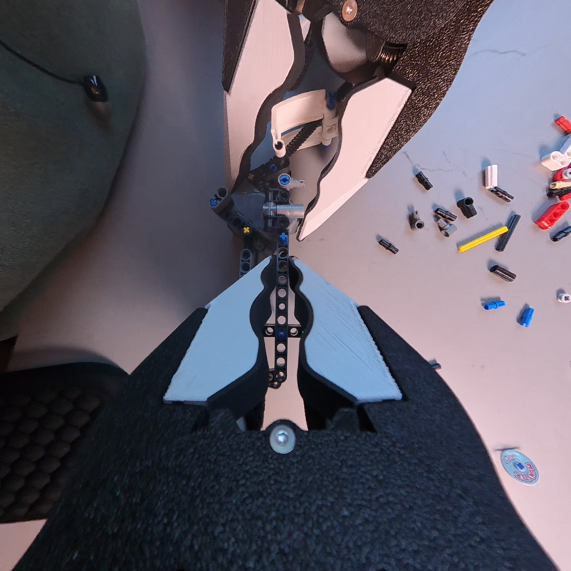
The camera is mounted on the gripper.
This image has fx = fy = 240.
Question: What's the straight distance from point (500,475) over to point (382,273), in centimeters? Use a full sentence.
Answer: The distance of point (500,475) from point (382,273) is about 20.2 cm.

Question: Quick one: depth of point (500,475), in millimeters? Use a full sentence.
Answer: Point (500,475) lies at roughly 206 mm from the camera.

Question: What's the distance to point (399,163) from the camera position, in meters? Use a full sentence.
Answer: From where the picture was taken, point (399,163) is about 0.195 m away.

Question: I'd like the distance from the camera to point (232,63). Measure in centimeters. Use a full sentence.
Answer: Along the camera's viewing axis, point (232,63) is 11.6 cm out.

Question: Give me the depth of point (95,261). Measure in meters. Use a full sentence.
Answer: Looking through the camera, point (95,261) is about 0.208 m away.

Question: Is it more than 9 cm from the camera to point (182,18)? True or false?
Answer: true

